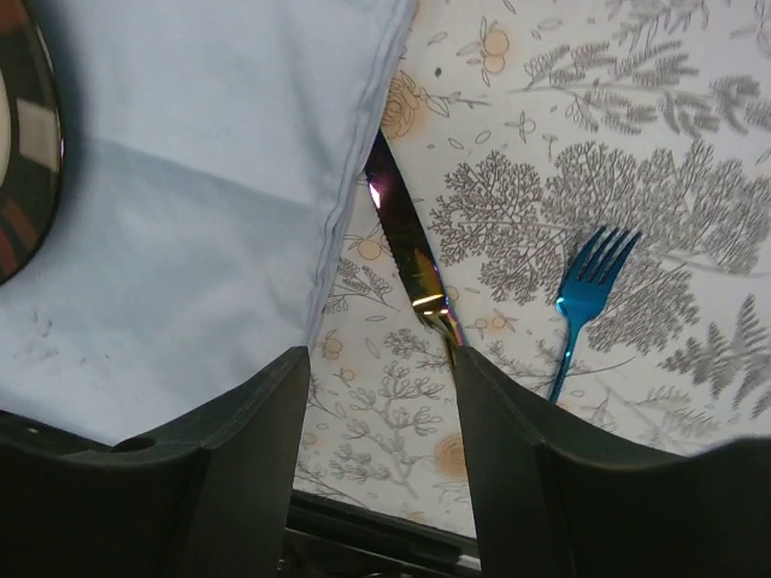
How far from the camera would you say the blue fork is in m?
0.232m

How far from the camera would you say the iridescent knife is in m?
0.236m

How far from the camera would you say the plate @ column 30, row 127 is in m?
0.206m

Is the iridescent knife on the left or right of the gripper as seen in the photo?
Right

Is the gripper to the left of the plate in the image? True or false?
False

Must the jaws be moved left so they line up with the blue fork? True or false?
False

